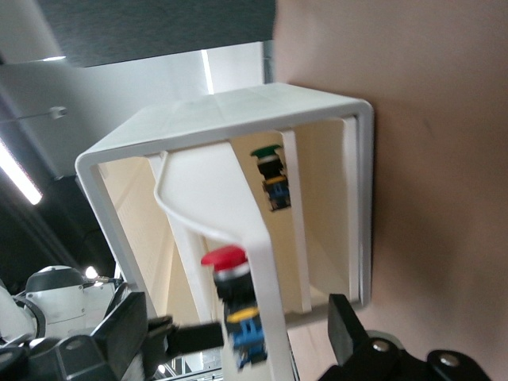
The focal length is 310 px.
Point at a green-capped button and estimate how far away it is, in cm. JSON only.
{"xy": [266, 152], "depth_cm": 36.3}
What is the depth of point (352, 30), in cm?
32.9
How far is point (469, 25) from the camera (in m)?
0.187
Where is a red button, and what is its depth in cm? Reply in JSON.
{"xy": [225, 259], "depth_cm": 20.5}
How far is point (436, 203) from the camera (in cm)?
24.6
